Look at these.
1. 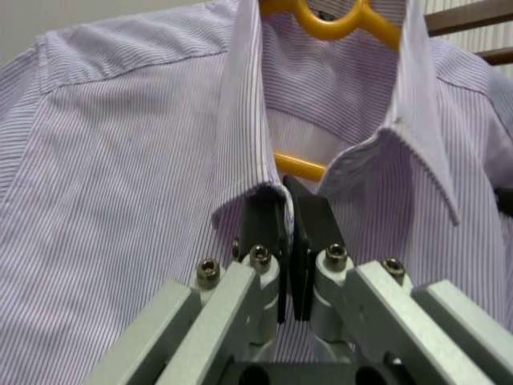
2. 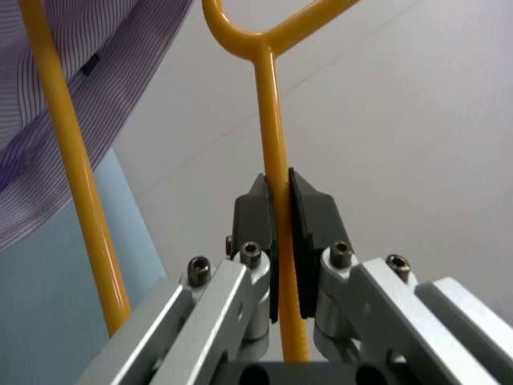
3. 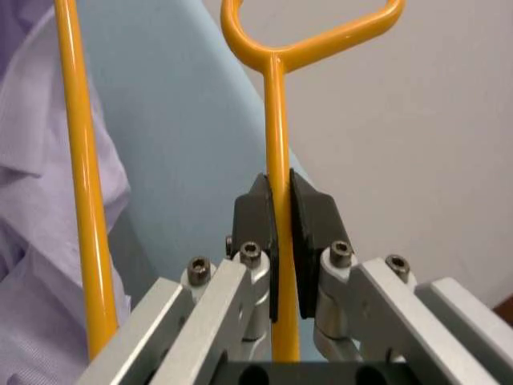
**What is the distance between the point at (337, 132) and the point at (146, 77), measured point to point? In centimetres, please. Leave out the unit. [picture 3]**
45.8

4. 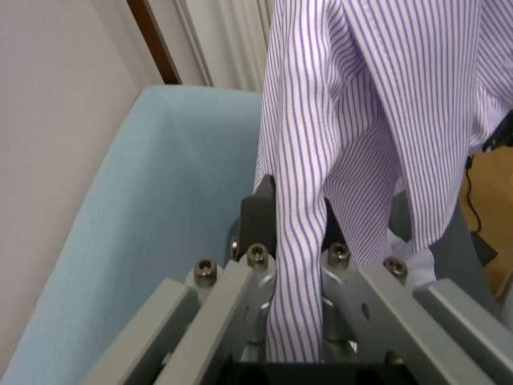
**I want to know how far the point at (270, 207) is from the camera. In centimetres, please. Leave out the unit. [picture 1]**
12.3

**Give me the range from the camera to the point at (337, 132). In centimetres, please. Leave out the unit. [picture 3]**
60.1

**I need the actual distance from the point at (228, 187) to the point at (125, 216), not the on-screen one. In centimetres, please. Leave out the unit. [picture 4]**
32.5

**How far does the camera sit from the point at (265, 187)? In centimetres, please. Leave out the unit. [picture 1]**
12.6

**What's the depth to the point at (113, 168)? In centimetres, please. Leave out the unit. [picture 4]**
51.4

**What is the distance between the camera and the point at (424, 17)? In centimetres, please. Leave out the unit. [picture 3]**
54.0

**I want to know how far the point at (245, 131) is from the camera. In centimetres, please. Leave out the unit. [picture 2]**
63.9

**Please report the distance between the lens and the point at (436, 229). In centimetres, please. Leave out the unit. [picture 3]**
54.8

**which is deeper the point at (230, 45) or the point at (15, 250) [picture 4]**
point at (230, 45)

